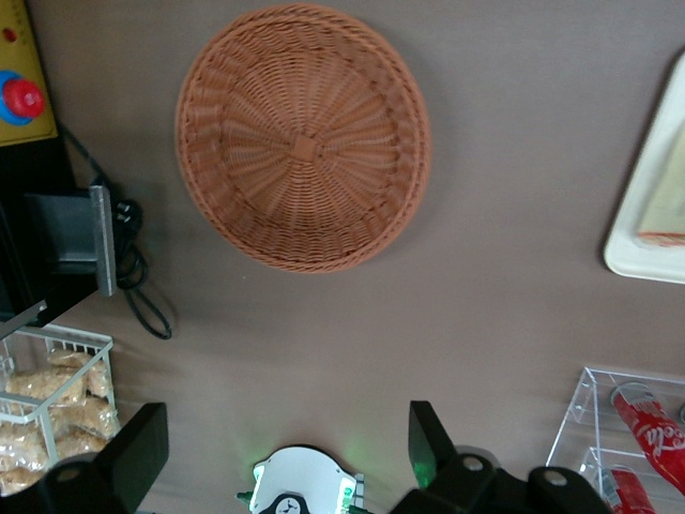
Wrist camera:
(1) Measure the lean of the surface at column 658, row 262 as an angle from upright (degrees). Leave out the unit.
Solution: 89
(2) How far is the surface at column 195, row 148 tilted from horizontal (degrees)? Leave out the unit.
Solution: 58
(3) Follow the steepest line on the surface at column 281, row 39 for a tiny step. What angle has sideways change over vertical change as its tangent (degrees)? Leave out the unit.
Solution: 35
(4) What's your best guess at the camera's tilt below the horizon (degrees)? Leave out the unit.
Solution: 65
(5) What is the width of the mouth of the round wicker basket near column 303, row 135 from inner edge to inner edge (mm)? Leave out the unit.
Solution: 273
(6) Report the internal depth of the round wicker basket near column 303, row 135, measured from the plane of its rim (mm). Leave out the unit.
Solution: 45
